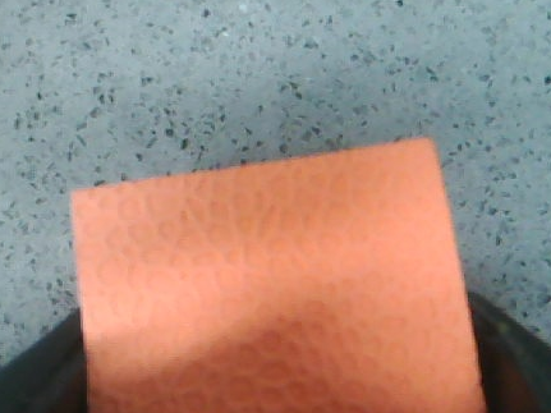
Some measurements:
Input: Find the orange cube and give the pixel. If something is missing from the image, reply "n/a".
Output: (270, 322)
